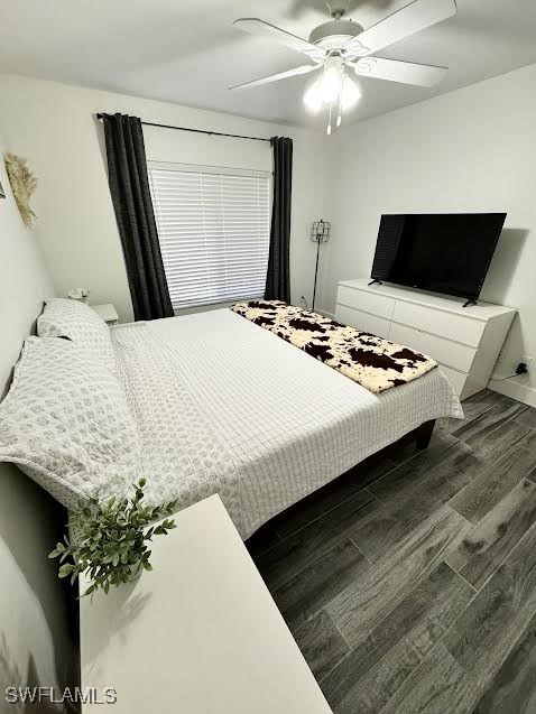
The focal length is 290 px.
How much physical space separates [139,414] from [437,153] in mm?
3298

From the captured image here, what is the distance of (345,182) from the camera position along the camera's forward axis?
11.8 ft

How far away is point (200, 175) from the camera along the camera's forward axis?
2953 mm

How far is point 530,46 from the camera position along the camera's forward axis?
1791 mm

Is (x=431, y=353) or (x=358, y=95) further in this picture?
(x=431, y=353)

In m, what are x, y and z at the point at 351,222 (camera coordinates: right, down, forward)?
(1.05, -1.69, 3.64)

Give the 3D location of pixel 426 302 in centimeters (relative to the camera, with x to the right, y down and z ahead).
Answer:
(142, -49, 260)

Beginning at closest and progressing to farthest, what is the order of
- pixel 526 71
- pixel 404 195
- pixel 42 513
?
pixel 42 513, pixel 526 71, pixel 404 195

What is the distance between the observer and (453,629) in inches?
43.4

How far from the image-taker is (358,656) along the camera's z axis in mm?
1040

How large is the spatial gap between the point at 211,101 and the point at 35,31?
135 centimetres

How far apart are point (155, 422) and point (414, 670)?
1.30 meters

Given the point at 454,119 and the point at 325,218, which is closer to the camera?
the point at 454,119

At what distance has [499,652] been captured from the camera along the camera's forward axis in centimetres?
104

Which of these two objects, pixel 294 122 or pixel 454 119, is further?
pixel 294 122

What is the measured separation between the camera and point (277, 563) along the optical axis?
1.32 meters

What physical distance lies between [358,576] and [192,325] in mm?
1924

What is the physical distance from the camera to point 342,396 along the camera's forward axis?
1.46 m

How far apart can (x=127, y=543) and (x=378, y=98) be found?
11.7 ft

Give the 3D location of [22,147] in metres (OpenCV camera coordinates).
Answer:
(-1.90, -1.62, 2.25)

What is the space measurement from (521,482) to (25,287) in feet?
9.90

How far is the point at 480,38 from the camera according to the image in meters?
1.71

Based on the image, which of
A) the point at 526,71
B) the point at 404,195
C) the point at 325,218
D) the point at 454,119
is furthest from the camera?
the point at 325,218
